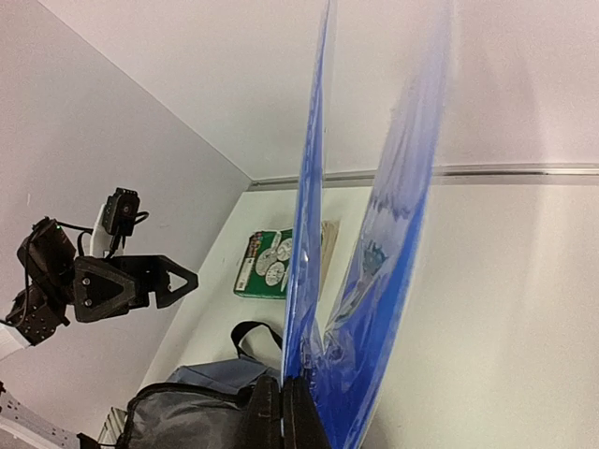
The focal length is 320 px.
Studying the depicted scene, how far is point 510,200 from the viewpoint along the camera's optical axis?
349 mm

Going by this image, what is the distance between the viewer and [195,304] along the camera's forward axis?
0.720 meters

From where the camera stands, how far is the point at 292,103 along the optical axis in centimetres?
51.8

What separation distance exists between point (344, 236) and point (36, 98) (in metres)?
0.724

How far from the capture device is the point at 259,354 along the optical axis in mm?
499

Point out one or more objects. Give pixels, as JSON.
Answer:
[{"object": "folder", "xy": [374, 253]}]

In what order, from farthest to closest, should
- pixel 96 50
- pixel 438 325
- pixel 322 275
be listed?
pixel 96 50 → pixel 322 275 → pixel 438 325

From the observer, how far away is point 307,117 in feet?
1.715

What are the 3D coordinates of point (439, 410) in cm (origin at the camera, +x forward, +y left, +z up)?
(27.8, -15.5, -19.6)

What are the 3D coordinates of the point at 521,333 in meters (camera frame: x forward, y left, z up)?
(0.263, -0.237, -0.112)

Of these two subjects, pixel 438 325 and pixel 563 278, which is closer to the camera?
pixel 563 278

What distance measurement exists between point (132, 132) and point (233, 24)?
41.9 cm

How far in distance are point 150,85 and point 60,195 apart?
32.9 centimetres

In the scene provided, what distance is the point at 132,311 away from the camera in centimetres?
70.6

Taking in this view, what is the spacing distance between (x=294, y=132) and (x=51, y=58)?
603 mm

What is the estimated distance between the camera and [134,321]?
2.324 ft

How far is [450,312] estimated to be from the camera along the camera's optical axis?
1.096 feet

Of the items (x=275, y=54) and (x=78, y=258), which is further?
(x=275, y=54)
